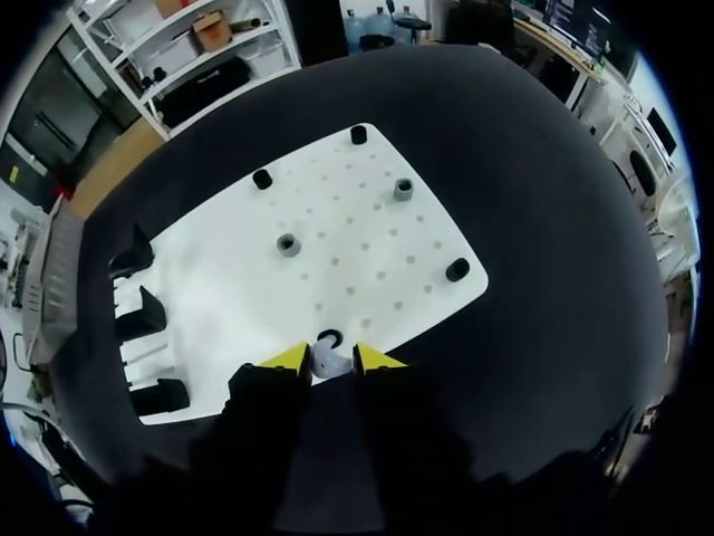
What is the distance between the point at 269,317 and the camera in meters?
0.133

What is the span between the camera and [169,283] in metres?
0.151

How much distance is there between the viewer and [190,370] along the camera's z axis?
0.127 metres

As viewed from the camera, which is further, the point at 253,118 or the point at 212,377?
the point at 253,118

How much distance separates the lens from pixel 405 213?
0.144 meters

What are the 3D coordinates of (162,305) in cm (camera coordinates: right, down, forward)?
(-13.6, 3.4, 13.9)

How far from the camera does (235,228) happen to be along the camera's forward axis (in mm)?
157

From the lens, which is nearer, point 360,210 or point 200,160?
point 360,210

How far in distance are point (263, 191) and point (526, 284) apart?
19.9cm

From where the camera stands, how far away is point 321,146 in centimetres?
17.1

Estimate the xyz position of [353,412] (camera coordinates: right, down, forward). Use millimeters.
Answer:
(6, 87, 116)

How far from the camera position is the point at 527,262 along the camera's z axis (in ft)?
0.421

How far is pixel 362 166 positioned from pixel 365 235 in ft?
0.178

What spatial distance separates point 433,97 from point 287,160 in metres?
0.167

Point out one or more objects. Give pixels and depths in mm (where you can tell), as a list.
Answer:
- white board [368, 258]: 137 mm
- small white earbud [329, 363]: 94 mm
- black ring [329, 337]

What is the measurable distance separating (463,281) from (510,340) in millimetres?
52

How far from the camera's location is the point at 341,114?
0.630ft

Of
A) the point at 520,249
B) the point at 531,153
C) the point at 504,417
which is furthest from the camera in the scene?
the point at 531,153
